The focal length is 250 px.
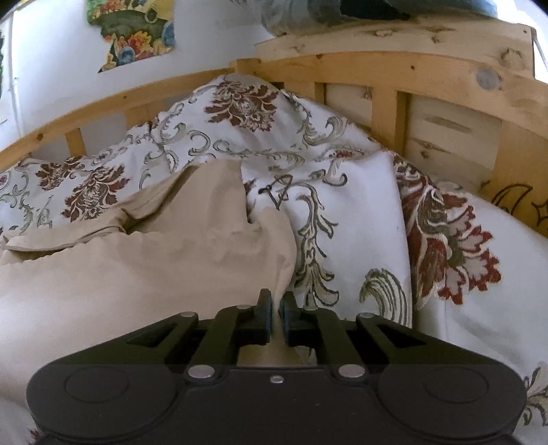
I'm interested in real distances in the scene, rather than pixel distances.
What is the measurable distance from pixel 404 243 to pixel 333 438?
133 mm

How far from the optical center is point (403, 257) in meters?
0.143

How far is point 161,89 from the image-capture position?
22.27 inches

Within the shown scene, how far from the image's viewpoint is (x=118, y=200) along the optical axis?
39.3 cm

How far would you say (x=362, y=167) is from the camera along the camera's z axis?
0.661ft

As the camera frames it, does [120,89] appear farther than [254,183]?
Yes

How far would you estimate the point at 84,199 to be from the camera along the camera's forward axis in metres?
0.381

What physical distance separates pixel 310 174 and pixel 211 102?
1.082ft

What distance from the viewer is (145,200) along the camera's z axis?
0.973ft

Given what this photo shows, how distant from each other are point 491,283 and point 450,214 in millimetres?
57

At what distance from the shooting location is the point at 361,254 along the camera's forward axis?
0.545ft

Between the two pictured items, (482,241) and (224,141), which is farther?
(224,141)

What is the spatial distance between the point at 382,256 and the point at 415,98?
0.862 feet

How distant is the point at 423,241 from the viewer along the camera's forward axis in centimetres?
13.8

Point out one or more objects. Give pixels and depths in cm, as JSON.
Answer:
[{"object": "wooden headboard", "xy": [445, 113], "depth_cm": 24.4}]

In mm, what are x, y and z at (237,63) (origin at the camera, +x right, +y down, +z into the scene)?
(-116, -487, 599)

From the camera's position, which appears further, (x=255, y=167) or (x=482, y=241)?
(x=255, y=167)

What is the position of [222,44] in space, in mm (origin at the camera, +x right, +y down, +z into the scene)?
(-172, -589, 610)
